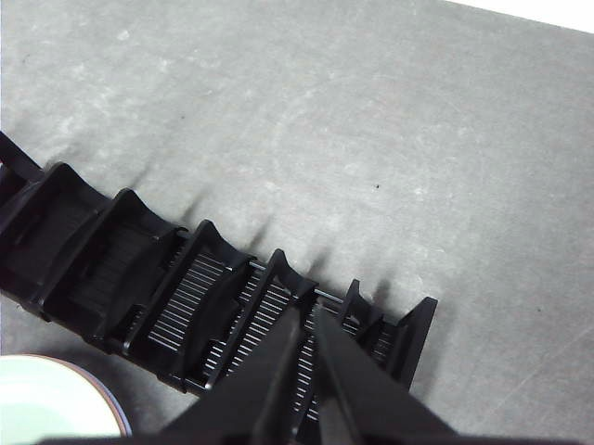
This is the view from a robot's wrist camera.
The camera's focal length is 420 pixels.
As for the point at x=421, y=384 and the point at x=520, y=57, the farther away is the point at x=520, y=57.
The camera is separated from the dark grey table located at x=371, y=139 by 431mm.
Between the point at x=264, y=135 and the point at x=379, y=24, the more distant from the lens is the point at x=379, y=24.
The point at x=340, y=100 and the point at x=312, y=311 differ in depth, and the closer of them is the point at x=312, y=311.
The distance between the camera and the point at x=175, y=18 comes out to 538mm.
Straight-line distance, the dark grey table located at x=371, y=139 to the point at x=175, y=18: 311mm.
